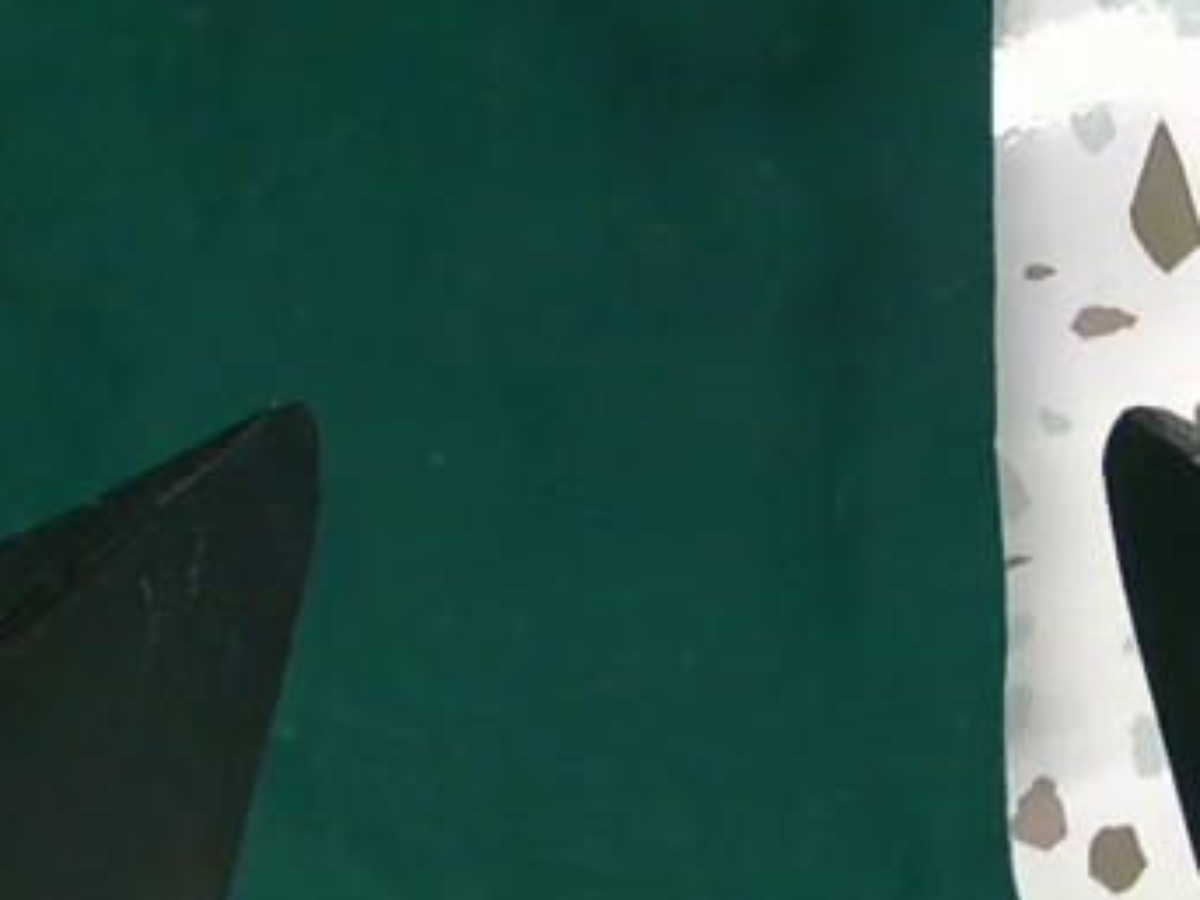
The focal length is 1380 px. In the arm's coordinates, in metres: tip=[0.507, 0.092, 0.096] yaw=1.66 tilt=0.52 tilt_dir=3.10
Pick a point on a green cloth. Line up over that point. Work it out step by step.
Green cloth: pixel (442, 26)
Spot straight below the gripper: (682, 209)
Error right in the image ≈ -0.035 m
Error up in the image ≈ 0.030 m
Image right, in the arm's axes = (cos(yaw), sin(yaw)) = (cos(1.66), sin(1.66)) = (-0.089, 0.996)
Image up, in the arm's axes = (-sin(yaw), cos(yaw)) = (-0.996, -0.089)
Move = error right × image right + error up × image up = -0.035 × (-0.089, 0.996) + 0.030 × (-0.996, -0.089) = (-0.027, -0.038) m
Target = tip + move = (0.507, 0.092) + (-0.027, -0.038) = (0.480, 0.054) m
Length of the move = √((-0.027)² + (-0.038)²) = 0.047 m
Lined up already (within 0.02 m)? 0.047 ≥ 0.02, so no
